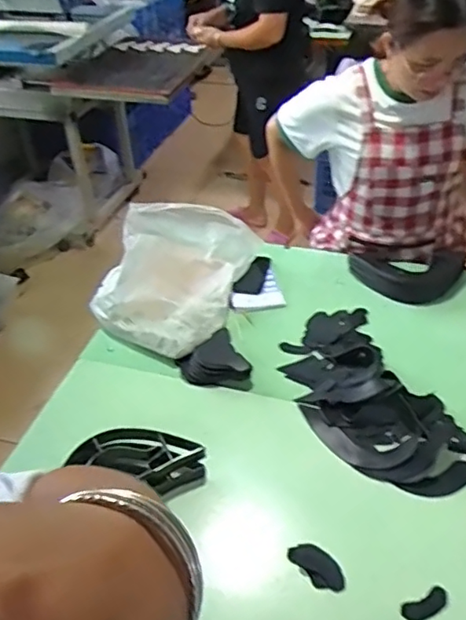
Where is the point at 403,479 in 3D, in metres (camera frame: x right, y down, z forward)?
(0.283, 0.282, 0.956)

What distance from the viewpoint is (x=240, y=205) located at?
2792 millimetres

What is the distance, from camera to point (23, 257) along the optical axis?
7.271 feet

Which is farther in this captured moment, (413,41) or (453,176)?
(453,176)

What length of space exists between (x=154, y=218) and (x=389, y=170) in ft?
1.755

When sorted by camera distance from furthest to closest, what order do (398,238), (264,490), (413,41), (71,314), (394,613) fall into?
(71,314) → (398,238) → (413,41) → (264,490) → (394,613)

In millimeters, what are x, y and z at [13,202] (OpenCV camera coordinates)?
(-794, -388, 2104)

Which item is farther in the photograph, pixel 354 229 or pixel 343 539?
pixel 354 229

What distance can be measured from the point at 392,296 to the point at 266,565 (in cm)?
70.4

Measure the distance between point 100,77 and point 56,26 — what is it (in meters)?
0.185

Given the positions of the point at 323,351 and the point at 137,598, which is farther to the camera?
the point at 323,351

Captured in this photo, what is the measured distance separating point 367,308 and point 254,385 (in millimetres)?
350

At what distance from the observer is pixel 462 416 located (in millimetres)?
1061

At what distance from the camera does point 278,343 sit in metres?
1.214

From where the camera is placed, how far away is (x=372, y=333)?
1.246 m

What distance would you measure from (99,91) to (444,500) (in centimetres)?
161.6

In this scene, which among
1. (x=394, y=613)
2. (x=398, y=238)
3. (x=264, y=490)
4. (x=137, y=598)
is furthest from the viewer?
(x=398, y=238)

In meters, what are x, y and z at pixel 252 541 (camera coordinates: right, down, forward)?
(0.030, 0.351, 0.873)

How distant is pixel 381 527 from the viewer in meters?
0.873

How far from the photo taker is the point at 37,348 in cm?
213.4

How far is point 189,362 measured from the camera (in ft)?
3.727

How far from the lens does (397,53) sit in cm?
114.9

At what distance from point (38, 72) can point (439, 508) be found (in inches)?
66.08
